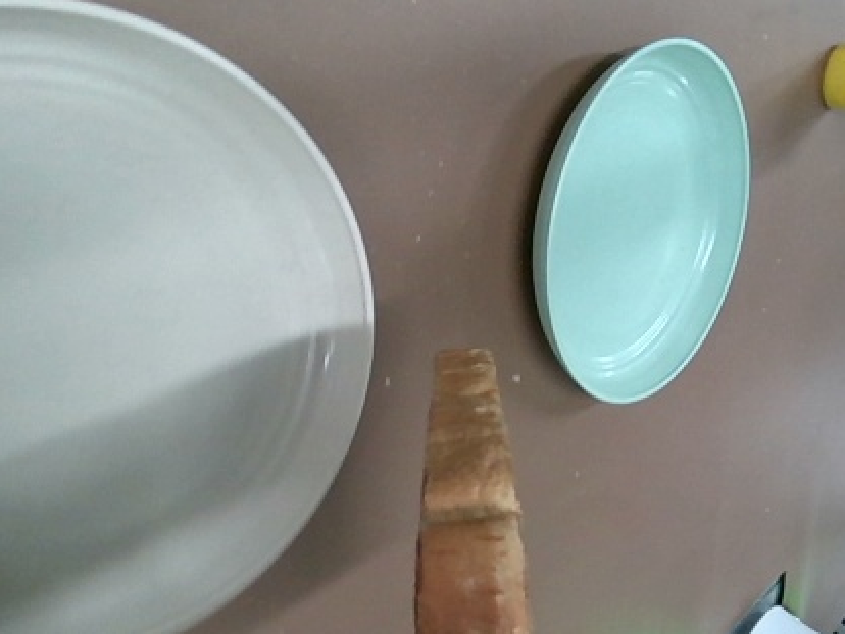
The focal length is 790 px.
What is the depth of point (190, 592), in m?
0.294
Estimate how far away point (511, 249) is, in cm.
39.7
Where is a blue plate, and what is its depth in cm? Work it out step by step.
Location: (639, 223)
Endpoints: (603, 398), (678, 38)
Span in pixels = sqrt((678 - 603)**2 + (398 - 38)**2) = 368 px
True span ~ 19.6 cm
Depth = focal length * true span / span in pixels = 790 * 19.6 / 368 = 42.1 cm
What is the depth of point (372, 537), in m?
0.381
